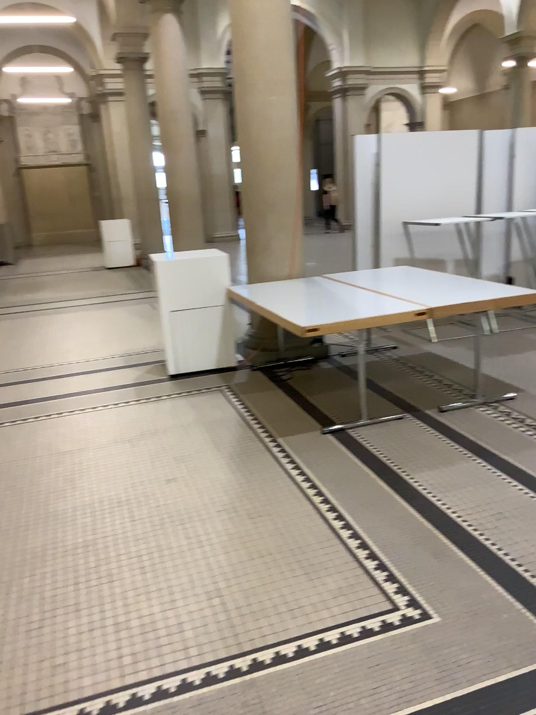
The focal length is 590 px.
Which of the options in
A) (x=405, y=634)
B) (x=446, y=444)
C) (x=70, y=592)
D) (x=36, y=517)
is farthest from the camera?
(x=446, y=444)

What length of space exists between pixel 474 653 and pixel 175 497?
5.30 feet

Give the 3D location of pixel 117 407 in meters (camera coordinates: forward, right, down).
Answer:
(4.36, -1.10, 0.43)

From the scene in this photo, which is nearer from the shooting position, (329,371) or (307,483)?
(307,483)

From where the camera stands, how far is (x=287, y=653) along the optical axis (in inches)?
78.8

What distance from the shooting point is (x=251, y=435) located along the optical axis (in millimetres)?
3758

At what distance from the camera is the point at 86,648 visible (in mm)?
2088

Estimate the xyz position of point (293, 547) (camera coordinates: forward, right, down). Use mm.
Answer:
(2580, 114, 858)

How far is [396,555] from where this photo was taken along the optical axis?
2.46m

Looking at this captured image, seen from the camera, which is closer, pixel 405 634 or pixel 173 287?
pixel 405 634

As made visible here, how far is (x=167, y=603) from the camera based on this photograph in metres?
2.28

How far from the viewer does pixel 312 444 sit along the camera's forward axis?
11.7ft

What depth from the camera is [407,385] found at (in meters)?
4.39

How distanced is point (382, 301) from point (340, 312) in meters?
0.43

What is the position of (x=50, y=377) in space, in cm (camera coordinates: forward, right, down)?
(495, -180, 23)

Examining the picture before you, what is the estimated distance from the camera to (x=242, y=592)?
2320 mm

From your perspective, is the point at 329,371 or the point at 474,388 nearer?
the point at 474,388

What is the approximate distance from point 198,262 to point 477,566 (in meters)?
3.31

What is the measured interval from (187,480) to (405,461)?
120 centimetres

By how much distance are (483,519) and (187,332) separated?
289 centimetres

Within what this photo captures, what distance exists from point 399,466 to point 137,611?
1.59 meters

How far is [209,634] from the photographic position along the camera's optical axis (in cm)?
211

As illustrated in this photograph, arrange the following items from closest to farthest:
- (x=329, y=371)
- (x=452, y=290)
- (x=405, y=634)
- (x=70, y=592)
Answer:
(x=405, y=634) → (x=70, y=592) → (x=452, y=290) → (x=329, y=371)
